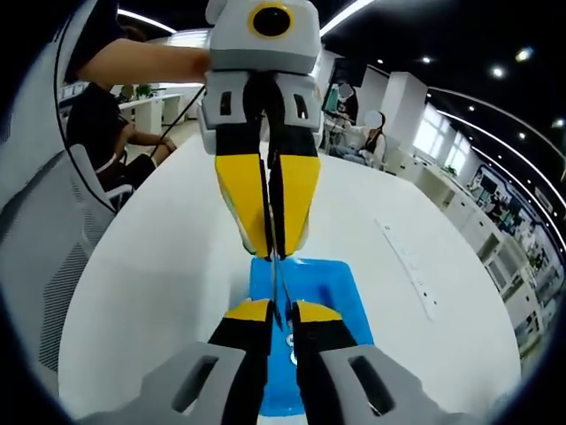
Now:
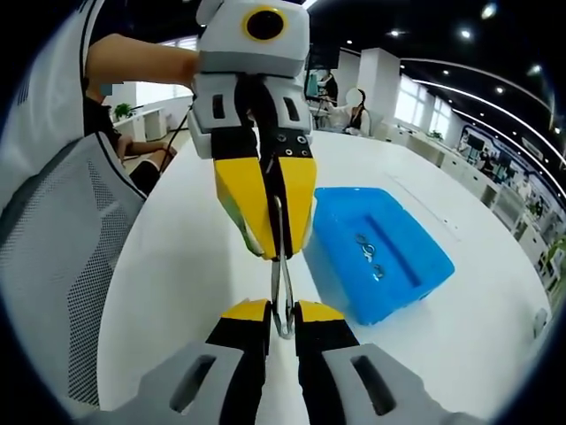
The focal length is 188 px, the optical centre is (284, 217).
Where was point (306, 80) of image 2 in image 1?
[327, 92]
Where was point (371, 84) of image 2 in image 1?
[395, 108]
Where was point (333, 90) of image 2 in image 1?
[353, 109]
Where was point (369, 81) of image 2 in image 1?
[393, 105]
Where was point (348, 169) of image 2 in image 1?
[331, 211]
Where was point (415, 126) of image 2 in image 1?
[431, 157]
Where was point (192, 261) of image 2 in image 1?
[131, 294]
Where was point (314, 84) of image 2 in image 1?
[334, 99]
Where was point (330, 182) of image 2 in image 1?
hidden
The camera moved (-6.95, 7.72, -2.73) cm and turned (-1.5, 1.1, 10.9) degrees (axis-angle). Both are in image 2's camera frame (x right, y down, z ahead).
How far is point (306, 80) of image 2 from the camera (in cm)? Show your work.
Same point in image 1: (327, 92)
Lens distortion: too large to triangulate
Estimated depth ≈ 157.7 cm
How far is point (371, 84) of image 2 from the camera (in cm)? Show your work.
Same point in image 1: (395, 108)
Lens distortion: too large to triangulate
Estimated depth ≈ 296.8 cm
